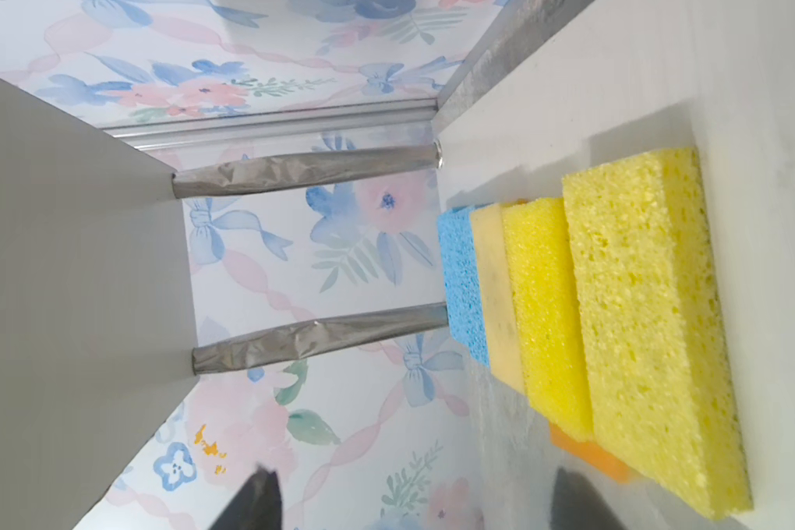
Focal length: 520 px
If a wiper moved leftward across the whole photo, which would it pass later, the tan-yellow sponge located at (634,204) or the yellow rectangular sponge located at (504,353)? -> the yellow rectangular sponge
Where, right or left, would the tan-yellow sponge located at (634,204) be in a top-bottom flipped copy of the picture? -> right
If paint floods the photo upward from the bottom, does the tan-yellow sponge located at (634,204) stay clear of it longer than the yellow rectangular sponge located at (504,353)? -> yes
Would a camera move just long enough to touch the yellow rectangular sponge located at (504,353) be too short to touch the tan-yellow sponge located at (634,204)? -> no
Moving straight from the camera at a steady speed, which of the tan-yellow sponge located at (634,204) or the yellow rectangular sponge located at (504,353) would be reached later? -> the yellow rectangular sponge
